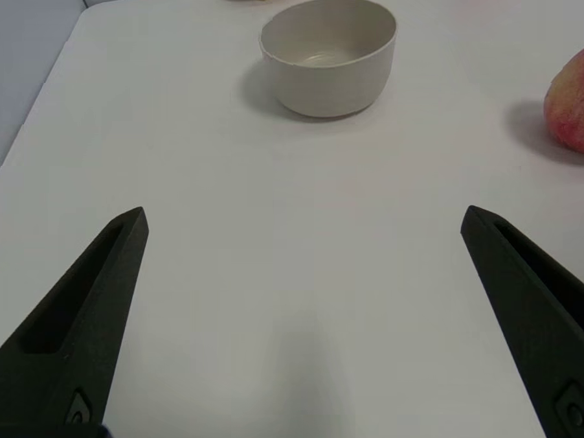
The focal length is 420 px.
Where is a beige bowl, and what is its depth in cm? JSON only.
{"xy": [328, 37], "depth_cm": 39.0}
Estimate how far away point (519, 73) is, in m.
0.354
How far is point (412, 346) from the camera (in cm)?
21.9
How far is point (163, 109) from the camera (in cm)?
39.1
